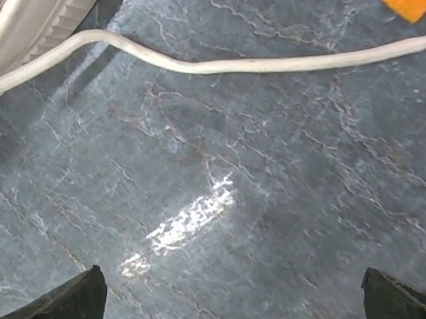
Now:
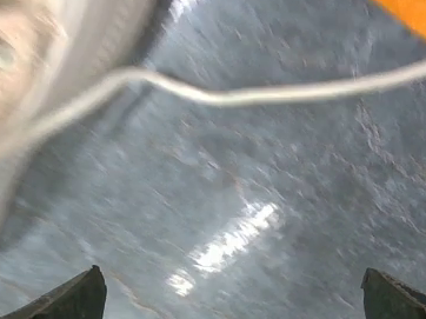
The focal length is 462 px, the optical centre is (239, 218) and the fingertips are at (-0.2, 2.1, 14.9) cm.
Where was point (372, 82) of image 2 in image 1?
[348, 59]
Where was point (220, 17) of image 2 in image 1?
out of view
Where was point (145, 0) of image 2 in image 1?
out of view
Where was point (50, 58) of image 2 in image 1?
[3, 12]
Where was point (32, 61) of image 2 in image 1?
out of view
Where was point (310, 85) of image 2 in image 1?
[284, 59]
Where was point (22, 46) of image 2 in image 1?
out of view
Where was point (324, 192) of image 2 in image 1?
[293, 170]
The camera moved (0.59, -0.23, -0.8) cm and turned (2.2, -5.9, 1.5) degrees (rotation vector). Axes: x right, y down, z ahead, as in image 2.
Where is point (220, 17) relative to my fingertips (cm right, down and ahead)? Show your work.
Same point in image 1: out of view, so can't triangulate
Estimated depth ≈ 19.9 cm
Right of the camera = (x - centre x) · depth / focal length = (220 - 239) · 19.9 / 462 = -0.8 cm
Down from the camera = (y - centre y) · depth / focal length = (17 - 218) · 19.9 / 462 = -8.7 cm
Offset = (right, down, depth) - fingertips = (-0.8, -8.7, 19.9) - (-0.2, 2.1, 14.9) = (-0.6, -10.8, 5.0) cm
Is that point where the fingertips would close? no
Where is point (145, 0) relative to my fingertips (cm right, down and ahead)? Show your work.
Same point in image 1: out of view, so can't triangulate
Estimated depth ≈ 18.7 cm
Right of the camera = (x - centre x) · depth / focal length = (145 - 239) · 18.7 / 462 = -3.8 cm
Down from the camera = (y - centre y) · depth / focal length = (0 - 218) · 18.7 / 462 = -8.8 cm
Offset = (right, down, depth) - fingertips = (-3.8, -8.8, 18.7) - (-0.2, 2.1, 14.9) = (-3.6, -10.9, 3.8) cm
Is that point where the fingertips would close? no
